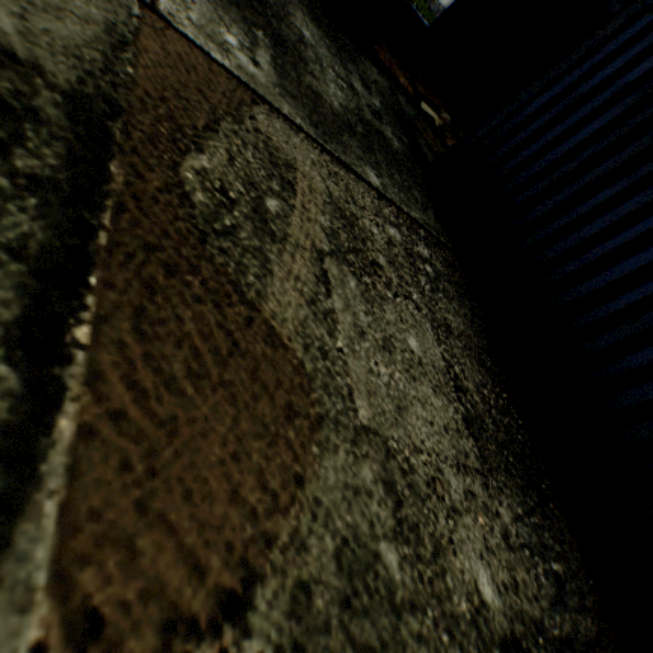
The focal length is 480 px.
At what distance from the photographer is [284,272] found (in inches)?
114

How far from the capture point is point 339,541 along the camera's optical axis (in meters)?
2.11

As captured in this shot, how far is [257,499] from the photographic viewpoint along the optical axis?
6.21 ft

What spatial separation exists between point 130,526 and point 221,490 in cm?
39

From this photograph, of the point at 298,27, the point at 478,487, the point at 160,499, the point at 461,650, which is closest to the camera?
the point at 160,499

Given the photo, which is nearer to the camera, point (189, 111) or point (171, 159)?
point (171, 159)

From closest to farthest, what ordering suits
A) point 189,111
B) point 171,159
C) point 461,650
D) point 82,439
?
point 82,439
point 461,650
point 171,159
point 189,111

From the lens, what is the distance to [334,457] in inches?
93.6

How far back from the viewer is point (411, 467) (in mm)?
2843

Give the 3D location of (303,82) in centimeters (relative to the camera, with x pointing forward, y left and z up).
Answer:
(501, 26, 250)

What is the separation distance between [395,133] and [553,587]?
5.64m

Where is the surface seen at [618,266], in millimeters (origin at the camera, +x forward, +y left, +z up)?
(4946, -2810, 571)

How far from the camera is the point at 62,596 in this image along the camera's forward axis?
1.24m

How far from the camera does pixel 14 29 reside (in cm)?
222

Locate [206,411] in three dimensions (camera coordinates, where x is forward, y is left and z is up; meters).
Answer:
(1.92, 0.49, -0.35)

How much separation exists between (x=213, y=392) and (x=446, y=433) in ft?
6.40

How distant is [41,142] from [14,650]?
187cm

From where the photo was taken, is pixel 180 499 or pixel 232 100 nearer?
pixel 180 499

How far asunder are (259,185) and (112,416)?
2.06 meters

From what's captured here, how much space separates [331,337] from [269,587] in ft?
4.91

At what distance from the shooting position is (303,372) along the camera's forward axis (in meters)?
2.53

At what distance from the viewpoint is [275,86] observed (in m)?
4.38

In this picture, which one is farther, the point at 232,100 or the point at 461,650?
the point at 232,100
